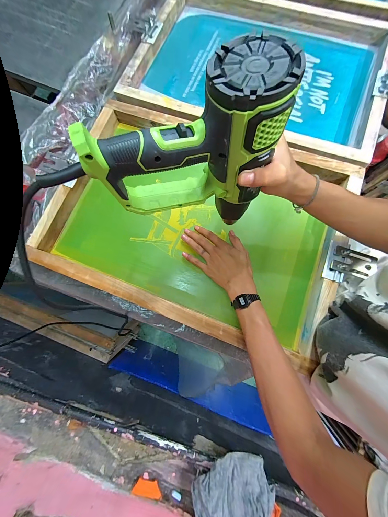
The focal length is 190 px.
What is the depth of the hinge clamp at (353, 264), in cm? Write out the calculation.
Opposite edges: (325, 257), (374, 271)
Real span ≈ 10.1 cm
Span in pixels = √((374 − 325)² + (271 − 257)²) = 51 px
Distance from the camera = focal length × real span ÷ span in pixels = 190 × 10.1 ÷ 51 = 37.6 cm
